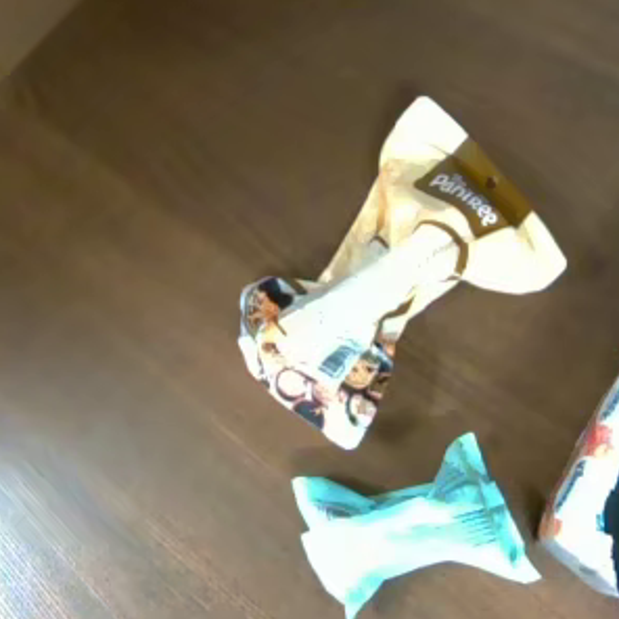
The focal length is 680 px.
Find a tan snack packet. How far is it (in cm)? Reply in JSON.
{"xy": [415, 262], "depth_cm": 43.0}
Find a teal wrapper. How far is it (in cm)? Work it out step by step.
Pixel: (415, 536)
Opposite edges: (307, 558), (508, 505)
Apparent span = sqrt((508 - 307)^2 + (558 - 505)^2) = 208 px
Real span ≈ 11.7 cm
Depth = focal length * real span / apparent span = 680 * 11.7 / 208 = 38.2 cm
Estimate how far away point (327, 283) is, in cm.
45.7
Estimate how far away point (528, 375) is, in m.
0.430
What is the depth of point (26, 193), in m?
0.546
